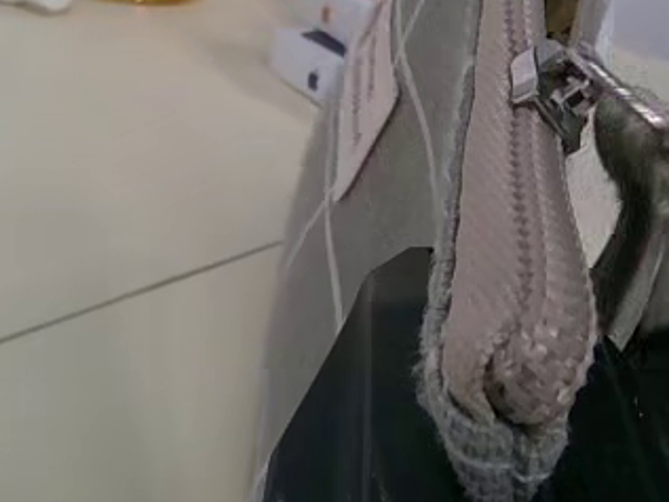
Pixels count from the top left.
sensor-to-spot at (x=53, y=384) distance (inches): 9.0
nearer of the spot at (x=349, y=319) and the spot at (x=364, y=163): spot at (x=349, y=319)
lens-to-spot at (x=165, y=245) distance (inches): 11.7
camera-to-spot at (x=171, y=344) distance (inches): 9.9
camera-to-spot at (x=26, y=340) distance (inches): 9.5
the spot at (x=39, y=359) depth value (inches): 9.3
